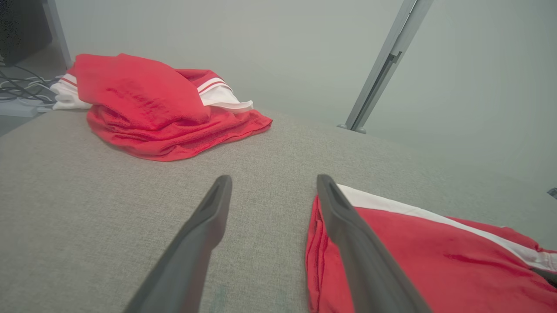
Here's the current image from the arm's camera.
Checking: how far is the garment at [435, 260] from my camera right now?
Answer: The depth of the garment at [435, 260] is 20.6 centimetres.
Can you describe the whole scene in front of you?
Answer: Two red and white pieces of fabric, which look like clothing, lie on a grey surface, one crumpled at the upper left and one at the lower right. Two dark gripper fingers reach in from the bottom, and behind the surface is a pale wall or panel with a slanted metal strip. Some dark cables are at the far left.
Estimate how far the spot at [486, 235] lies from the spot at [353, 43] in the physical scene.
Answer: Going straight from the spot at [353, 43] to the spot at [486, 235] covers 54.9 centimetres.
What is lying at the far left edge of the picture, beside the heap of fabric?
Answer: Some dark cables
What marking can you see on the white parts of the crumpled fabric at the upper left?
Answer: The white parts have thin red stripes running along them.
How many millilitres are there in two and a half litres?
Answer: 2,500 millilitres
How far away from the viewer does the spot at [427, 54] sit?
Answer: The spot at [427, 54] sits 60.5 centimetres from the camera.
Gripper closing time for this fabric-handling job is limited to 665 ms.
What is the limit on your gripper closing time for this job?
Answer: 665 ms
